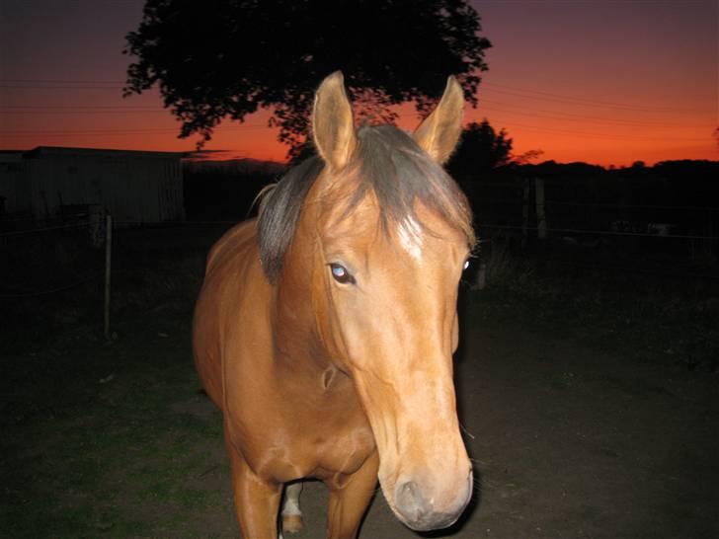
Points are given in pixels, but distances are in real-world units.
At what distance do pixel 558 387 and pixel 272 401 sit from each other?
402 centimetres

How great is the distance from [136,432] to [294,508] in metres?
1.84

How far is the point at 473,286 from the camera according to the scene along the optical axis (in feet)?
28.0

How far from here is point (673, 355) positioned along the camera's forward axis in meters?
5.84

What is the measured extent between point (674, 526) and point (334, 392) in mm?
2575

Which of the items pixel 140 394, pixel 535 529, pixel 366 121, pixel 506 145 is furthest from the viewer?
pixel 506 145

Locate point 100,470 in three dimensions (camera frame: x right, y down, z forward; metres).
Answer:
(-1.94, 1.51, 3.80)

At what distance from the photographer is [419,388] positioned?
1255 mm

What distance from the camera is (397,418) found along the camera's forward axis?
4.22 feet

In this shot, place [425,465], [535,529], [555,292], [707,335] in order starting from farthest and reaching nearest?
[555,292], [707,335], [535,529], [425,465]

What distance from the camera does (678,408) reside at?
15.3 feet

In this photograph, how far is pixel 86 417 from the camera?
4.61m

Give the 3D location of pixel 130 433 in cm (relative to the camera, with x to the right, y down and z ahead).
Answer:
(-195, 140, 433)

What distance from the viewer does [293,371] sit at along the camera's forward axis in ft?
6.55

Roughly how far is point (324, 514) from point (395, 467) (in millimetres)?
2460

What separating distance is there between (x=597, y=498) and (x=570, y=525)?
0.40 m

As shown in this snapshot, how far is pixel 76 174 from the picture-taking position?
709 inches

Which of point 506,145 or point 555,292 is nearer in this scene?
point 555,292

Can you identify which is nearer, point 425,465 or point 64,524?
point 425,465

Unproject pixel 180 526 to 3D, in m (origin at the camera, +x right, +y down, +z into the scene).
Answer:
(-1.14, 1.63, 3.21)

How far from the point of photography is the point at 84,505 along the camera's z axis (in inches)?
134

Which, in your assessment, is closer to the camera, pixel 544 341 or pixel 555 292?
pixel 544 341

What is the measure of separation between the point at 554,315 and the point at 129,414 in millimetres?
5685
